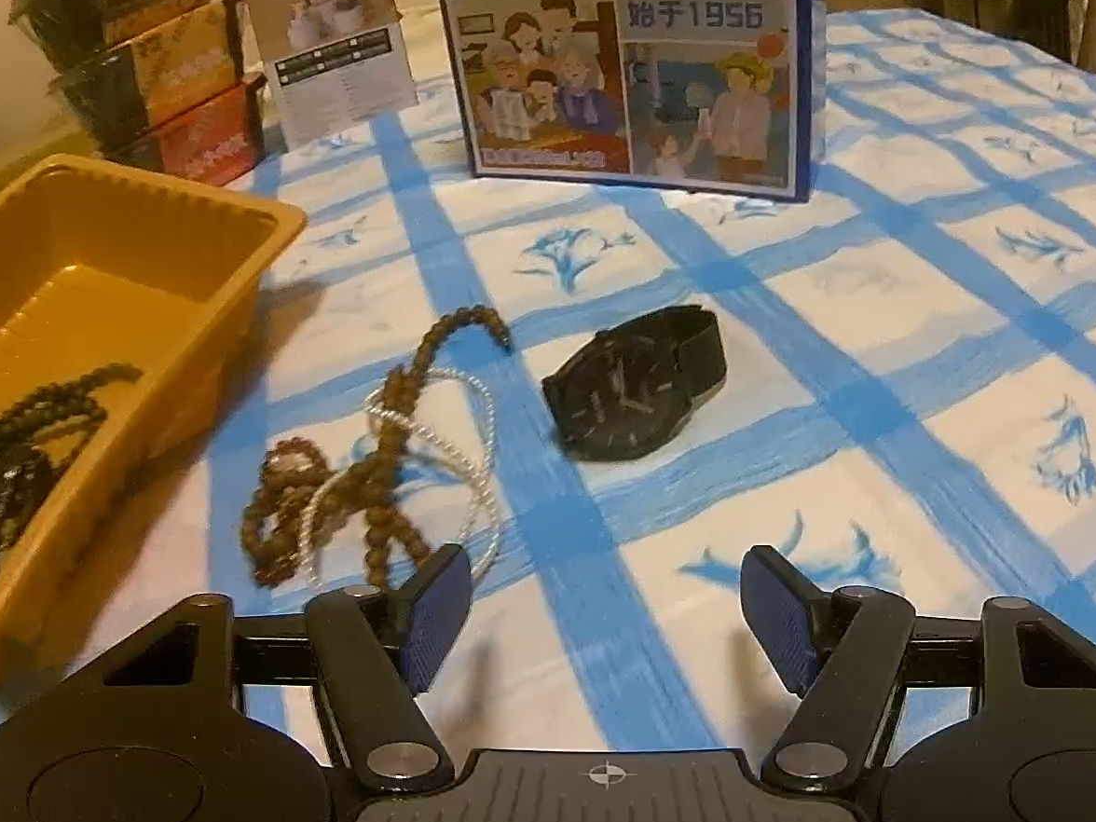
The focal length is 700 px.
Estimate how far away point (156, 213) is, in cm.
32.2
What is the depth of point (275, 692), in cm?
16.9
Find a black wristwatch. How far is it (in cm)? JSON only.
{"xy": [625, 392], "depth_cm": 22.8}
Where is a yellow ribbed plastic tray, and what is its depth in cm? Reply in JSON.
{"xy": [92, 262], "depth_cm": 34.0}
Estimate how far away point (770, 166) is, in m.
0.367
